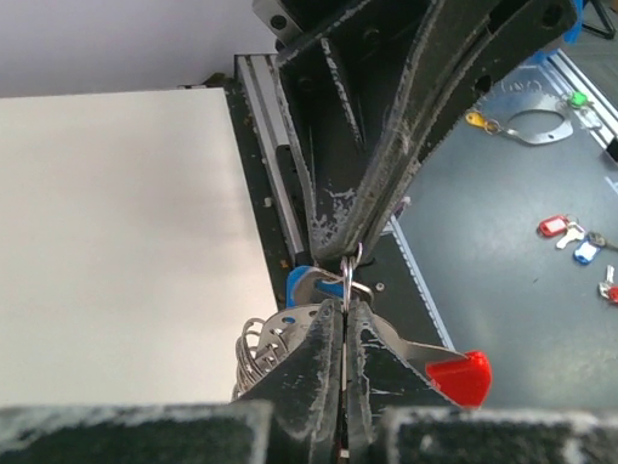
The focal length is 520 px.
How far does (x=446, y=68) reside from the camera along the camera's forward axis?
0.165 meters

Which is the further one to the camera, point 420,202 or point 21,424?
point 420,202

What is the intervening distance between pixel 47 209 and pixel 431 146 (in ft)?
1.739

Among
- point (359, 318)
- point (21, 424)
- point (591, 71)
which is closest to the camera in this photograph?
point (21, 424)

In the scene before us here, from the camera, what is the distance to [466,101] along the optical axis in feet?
0.575

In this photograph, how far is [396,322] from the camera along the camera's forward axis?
0.529m

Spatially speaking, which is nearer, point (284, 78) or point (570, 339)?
point (284, 78)

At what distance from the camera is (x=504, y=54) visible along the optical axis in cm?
17.3

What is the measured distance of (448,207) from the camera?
64.2 centimetres

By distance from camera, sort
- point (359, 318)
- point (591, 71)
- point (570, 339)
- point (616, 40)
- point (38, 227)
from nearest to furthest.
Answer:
point (359, 318)
point (570, 339)
point (38, 227)
point (591, 71)
point (616, 40)

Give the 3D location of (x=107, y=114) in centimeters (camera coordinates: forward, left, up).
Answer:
(69.9, 25.8, 15.1)

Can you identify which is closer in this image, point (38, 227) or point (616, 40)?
point (38, 227)

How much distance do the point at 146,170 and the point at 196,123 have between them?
105mm

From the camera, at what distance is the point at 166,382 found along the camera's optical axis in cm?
47.6

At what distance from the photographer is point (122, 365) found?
48.3cm

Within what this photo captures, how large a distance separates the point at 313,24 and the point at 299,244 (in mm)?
399

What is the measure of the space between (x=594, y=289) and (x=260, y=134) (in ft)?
1.488

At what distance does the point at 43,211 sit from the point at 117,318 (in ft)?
0.545

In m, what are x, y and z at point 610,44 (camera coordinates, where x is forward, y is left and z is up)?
(2.673, -1.607, 1.003)

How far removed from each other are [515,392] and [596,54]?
2.689 metres

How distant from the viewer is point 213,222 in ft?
1.970

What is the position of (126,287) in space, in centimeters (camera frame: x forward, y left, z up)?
(53.6, 18.1, -5.6)

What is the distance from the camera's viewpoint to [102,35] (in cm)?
73.5
